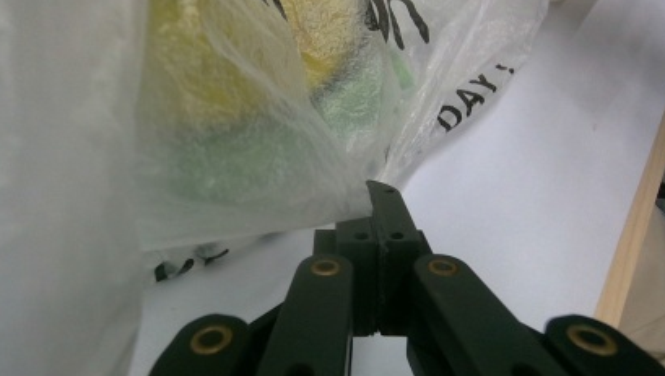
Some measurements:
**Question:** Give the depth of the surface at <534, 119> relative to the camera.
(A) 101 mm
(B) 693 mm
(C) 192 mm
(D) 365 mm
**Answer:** (C)

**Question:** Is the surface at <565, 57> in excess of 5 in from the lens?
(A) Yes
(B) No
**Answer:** (A)

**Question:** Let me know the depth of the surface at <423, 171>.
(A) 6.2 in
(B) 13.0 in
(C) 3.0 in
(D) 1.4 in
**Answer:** (A)

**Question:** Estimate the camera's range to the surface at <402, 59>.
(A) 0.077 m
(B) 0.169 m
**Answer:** (B)

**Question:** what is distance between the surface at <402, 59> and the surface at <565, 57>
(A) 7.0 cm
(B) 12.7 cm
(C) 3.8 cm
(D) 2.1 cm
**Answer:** (B)

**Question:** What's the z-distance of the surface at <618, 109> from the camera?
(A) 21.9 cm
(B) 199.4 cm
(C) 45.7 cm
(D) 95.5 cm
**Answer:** (A)

